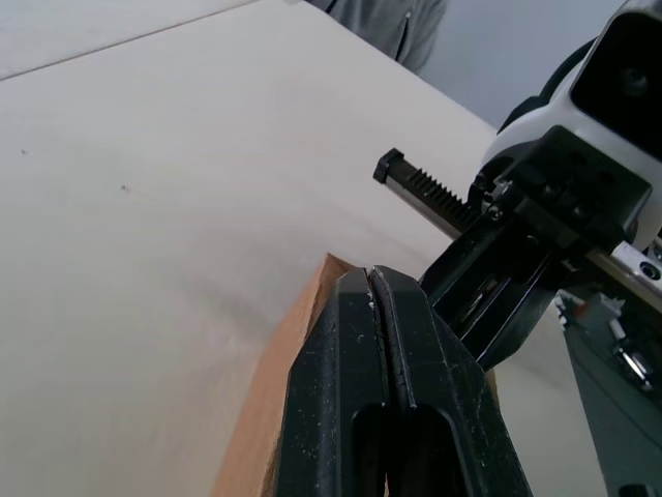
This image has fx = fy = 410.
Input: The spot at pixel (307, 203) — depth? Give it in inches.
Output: Roughly 9.7 in.
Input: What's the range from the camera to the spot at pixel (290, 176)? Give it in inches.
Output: Roughly 10.0 in.
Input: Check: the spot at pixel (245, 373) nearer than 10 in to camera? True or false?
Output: True.
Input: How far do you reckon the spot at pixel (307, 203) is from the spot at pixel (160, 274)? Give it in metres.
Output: Roughly 0.104 m.
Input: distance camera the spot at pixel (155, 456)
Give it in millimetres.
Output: Roughly 124 mm.
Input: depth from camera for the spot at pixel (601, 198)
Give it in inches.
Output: Roughly 4.4 in.
